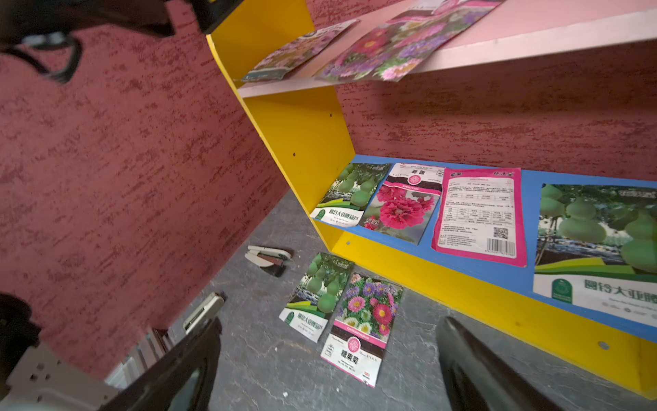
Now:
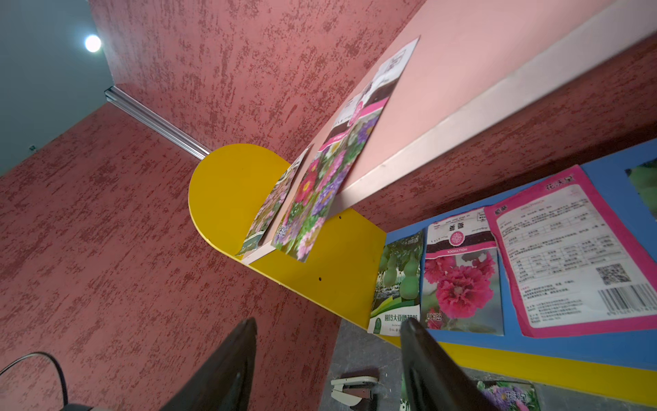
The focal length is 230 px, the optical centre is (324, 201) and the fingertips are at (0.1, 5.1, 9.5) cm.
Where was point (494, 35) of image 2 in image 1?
out of view
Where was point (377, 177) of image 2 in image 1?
[481, 51]
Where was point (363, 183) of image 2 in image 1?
[462, 52]
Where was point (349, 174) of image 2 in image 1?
[452, 40]
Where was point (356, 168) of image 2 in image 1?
[460, 38]
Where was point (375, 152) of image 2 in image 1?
[485, 31]
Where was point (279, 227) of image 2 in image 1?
[327, 65]
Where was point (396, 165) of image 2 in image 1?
[508, 46]
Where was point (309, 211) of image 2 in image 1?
[393, 55]
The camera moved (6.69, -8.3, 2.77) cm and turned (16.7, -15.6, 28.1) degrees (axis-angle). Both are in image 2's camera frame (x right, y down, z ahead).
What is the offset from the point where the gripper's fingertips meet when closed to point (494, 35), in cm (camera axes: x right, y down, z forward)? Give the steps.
Same point in image 1: out of view, so can't triangulate
Depth by eye: about 8.6 cm
Right of the camera: about 6.4 cm
Down from the camera: about -5.8 cm
From the fingertips = (right, down, depth) - fingertips = (6.4, -5.8, 8.6) - (0.1, 5.1, 9.5) = (6.3, -10.9, -0.9) cm
Is that point where the fingertips would close? no
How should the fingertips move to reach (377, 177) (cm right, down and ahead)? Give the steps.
Same point in image 1: (481, 51)
Lens distortion: small
Corrected for the turn = (481, 51) rotated by (-16.7, 15.6, -28.1) degrees = (466, 47)
Parallax in y = 47 - 177 = -130 px
Pixels from centre = 47 - 201 = -154 px
Depth = (focal length * move down - pixels from centre * move ahead) / parallax = (230 * (-8.3) - (-154) * 2.77) / (-130) = (-1909 - (-426.58)) / (-130) = -1482.42 / (-130) = 11.4 cm
Right of the camera = (x - centre x) * depth / focal length = (377 - 324) * 11.4 / 230 = 2.6 cm
Down from the camera = (y - centre y) * depth / focal length = (177 - 201) * 11.4 / 230 = -1.2 cm
From the fingertips = (right, down, depth) - fingertips = (2.6, -1.2, 11.4) - (0.1, 5.1, 9.5) = (2.5, -6.3, 1.9) cm
Is that point where the fingertips would close? no
